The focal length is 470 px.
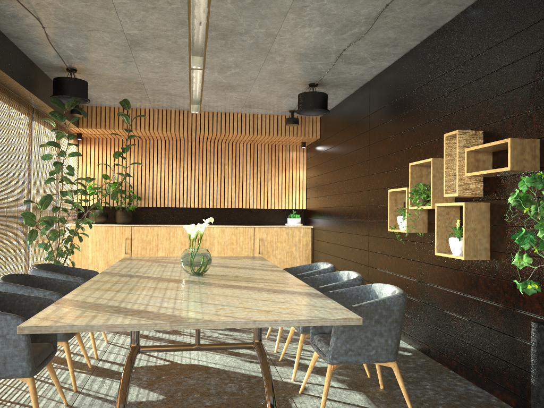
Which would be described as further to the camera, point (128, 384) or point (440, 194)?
point (440, 194)

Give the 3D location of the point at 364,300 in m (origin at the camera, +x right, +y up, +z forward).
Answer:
(0.79, -0.83, 4.04)

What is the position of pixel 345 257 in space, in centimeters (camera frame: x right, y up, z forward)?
(122, -89, 784)

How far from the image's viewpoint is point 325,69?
6414 mm

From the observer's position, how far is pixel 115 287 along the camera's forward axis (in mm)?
3654

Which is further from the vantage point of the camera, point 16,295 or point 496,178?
point 496,178

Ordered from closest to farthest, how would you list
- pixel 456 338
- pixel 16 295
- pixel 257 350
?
1. pixel 257 350
2. pixel 16 295
3. pixel 456 338

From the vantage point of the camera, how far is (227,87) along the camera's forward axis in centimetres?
742

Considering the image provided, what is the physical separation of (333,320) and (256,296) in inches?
32.7

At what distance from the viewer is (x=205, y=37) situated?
3.68 metres

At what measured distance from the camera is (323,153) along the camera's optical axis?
9284 millimetres

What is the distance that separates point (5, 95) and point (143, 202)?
4.30 metres

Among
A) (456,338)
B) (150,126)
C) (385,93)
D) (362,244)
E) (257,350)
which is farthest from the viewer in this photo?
(150,126)

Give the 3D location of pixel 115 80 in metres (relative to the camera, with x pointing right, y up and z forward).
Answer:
(-2.35, 1.86, 7.09)

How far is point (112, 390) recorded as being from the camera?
4.00m

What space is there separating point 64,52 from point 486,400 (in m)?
5.95

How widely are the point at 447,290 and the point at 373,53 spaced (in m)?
2.95

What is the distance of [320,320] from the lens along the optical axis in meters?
2.62

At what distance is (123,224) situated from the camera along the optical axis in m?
9.33

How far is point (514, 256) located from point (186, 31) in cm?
393

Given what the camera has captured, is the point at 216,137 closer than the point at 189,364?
No

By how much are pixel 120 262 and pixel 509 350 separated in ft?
13.3

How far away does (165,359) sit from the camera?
4.86 metres
